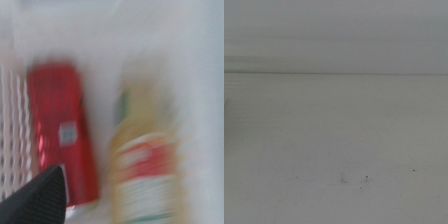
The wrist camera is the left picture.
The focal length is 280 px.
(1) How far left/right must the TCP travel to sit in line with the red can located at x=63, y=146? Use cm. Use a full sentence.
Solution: Compared with the fingertips, the red can located at x=63, y=146 sits off to the side by 8.0 centimetres to the left.
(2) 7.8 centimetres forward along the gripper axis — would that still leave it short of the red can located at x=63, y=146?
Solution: Yes
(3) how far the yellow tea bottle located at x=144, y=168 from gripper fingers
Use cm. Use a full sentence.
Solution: Distance from the claw tips to the yellow tea bottle located at x=144, y=168 is estimated at 12.8 centimetres.
